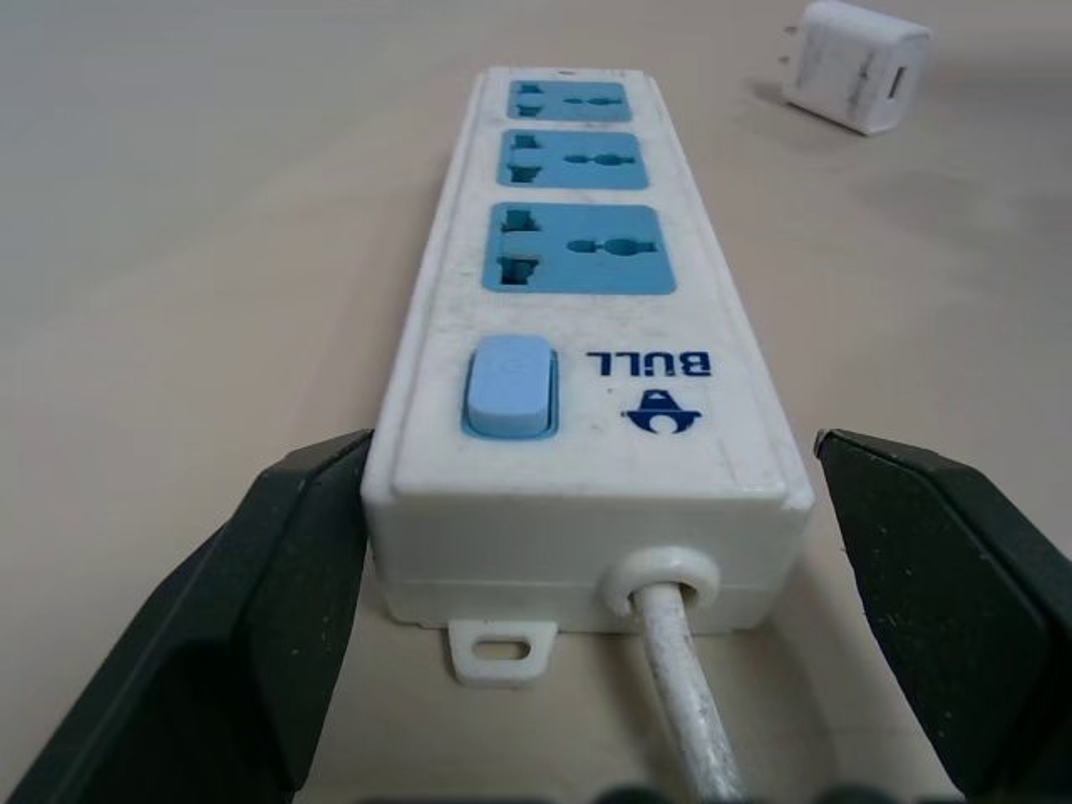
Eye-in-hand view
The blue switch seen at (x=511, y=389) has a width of 0.011 m.
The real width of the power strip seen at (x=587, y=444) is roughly 0.058 m.
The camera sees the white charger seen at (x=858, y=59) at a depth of 0.235 m.
